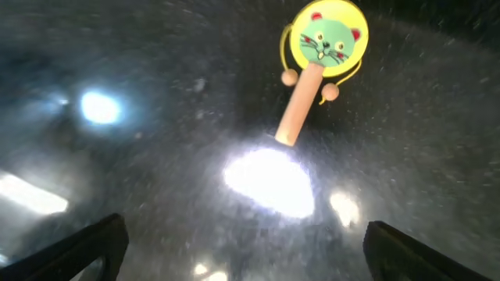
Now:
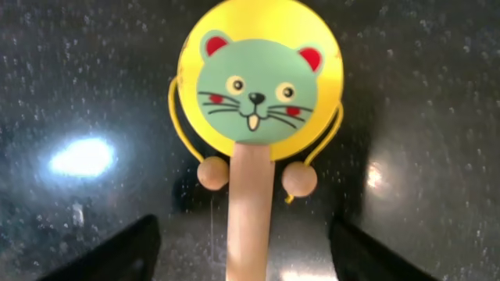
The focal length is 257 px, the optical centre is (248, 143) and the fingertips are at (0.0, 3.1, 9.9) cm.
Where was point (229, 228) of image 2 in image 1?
[290, 100]
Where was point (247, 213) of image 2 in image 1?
[303, 96]
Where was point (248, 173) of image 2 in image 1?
[310, 77]
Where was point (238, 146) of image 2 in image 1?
[310, 63]
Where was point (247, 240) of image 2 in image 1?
[299, 106]
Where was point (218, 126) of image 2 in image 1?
[304, 52]
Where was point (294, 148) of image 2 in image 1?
[334, 73]
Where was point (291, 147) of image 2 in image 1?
[333, 72]
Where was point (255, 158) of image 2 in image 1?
[316, 71]
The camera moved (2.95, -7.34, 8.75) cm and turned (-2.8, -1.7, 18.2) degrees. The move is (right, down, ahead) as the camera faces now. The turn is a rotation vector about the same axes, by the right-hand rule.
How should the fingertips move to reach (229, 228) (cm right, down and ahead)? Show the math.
In image 1: (290, 100)
Lens distortion: small
Corrected for the turn = (290, 100) rotated by (2.8, 1.7, -18.2) degrees = (280, 75)
Disparity in y = 75 − 228 = -153 px
Pixels from centre = 75 − 143 = -68 px
Depth = (focal length × move down − pixels from centre × move ahead) / disparity = (257 × (-7.34) − (-68) × 8.75) / (-153) = (-1886.38 − (-595)) / (-153) = -1291.38 / (-153) = 8.4 cm
Right of the camera = (x − centre x) × depth / focal length = (229 − 248) × 8.4 / 257 = -0.6 cm
Down from the camera = (y − centre y) × depth / focal length = (228 − 143) × 8.4 / 257 = 2.8 cm
From the fingertips = (right, down, depth) − fingertips = (-0.6, 2.8, 8.4) − (0.0, 3.1, 9.9) = (-0.6, -0.3, -1.5) cm
Is that point where the fingertips would close? yes
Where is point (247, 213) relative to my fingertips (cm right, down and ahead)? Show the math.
In image 1: (303, 96)
Lens distortion: small
Corrected for the turn = (303, 96) rotated by (2.8, 1.7, -18.2) degrees = (292, 66)
Disparity in y = 66 − 213 = -147 px
Pixels from centre = 66 − 143 = -77 px
Depth = (focal length × move down − pixels from centre × move ahead) / disparity = (257 × (-7.34) − (-77) × 8.75) / (-147) = (-1886.38 − (-673.75)) / (-147) = -1212.63 / (-147) = 8.2 cm
Right of the camera = (x − centre x) × depth / focal length = (247 − 248) × 8.2 / 257 = 0.0 cm
Down from the camera = (y − centre y) × depth / focal length = (213 − 143) × 8.2 / 257 = 2.2 cm
From the fingertips = (right, down, depth) − fingertips = (0.0, 2.2, 8.2) − (0.0, 3.1, 9.9) = (0.0, -0.9, -1.7) cm
Is that point where the fingertips would close? maybe
